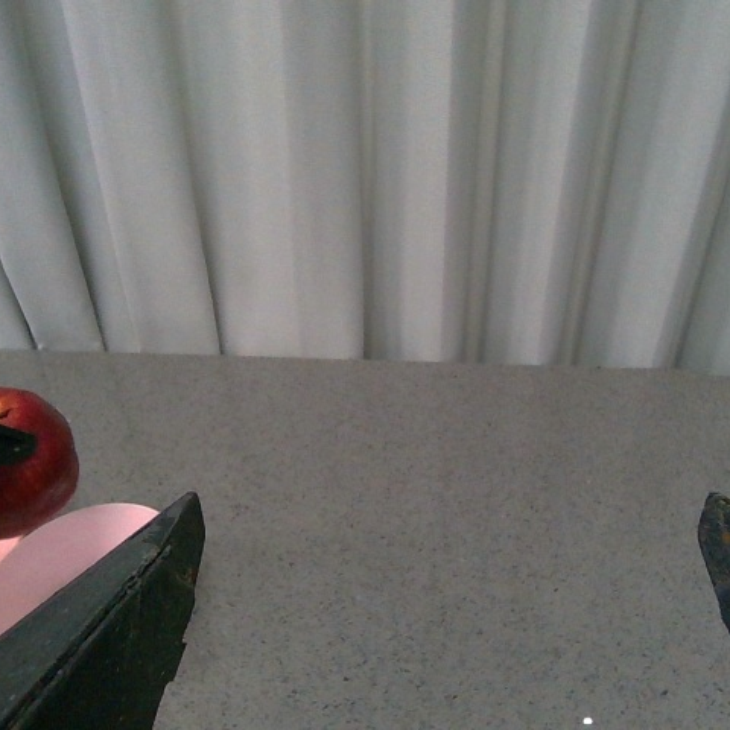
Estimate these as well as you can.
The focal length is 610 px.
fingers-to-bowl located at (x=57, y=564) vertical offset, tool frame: 25.6 cm down
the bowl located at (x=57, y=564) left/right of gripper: Left
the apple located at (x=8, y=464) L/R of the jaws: Left
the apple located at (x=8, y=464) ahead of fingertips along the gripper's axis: 14.1 cm
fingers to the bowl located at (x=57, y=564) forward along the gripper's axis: 21.8 cm
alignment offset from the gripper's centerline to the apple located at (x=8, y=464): 18.3 cm left and 10.5 cm down
